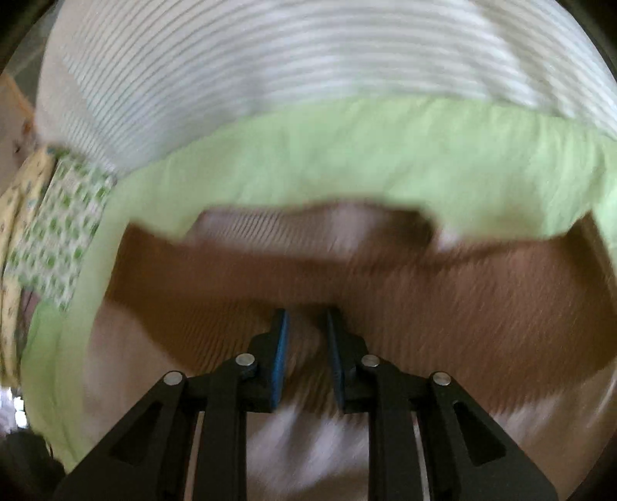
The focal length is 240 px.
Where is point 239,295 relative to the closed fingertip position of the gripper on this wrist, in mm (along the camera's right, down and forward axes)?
(-46, -9, 21)

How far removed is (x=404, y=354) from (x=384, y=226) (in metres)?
0.071

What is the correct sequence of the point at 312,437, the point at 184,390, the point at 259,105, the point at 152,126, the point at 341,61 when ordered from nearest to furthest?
1. the point at 184,390
2. the point at 312,437
3. the point at 341,61
4. the point at 259,105
5. the point at 152,126

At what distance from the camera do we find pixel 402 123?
0.133 meters

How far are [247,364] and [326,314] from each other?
1.92 inches

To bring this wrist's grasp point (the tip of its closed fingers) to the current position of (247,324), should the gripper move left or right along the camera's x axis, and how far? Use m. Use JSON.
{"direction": "left", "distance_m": 0.038}

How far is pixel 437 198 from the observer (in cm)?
12.0

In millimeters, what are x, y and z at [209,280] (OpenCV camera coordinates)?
(-74, 20, 168)

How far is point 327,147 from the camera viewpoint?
6.07 inches

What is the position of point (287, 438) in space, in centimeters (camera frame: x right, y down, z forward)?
(-1.2, 10.4, 10.4)

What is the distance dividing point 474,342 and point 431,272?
4.2cm

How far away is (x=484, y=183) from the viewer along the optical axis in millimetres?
109

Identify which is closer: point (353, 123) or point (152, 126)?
point (353, 123)

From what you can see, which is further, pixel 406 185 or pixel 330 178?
pixel 330 178

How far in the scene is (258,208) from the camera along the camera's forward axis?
0.563 feet

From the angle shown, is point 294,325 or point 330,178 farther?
point 330,178

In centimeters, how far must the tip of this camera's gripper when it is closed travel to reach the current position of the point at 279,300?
2.0

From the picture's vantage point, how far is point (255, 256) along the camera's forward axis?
16.0 cm

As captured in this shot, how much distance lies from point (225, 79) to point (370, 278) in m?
0.186

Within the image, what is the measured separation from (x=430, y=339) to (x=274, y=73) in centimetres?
19.8

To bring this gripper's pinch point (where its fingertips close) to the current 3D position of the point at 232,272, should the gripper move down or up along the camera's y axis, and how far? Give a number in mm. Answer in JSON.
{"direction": "up", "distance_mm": 24}

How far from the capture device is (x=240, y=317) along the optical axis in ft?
0.468

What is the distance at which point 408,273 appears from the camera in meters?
0.112

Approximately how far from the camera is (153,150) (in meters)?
0.240

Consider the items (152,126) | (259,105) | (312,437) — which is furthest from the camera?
(152,126)

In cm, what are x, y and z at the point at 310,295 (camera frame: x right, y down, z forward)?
(0.1, 2.1, 12.2)

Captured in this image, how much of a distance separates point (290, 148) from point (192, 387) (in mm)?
163
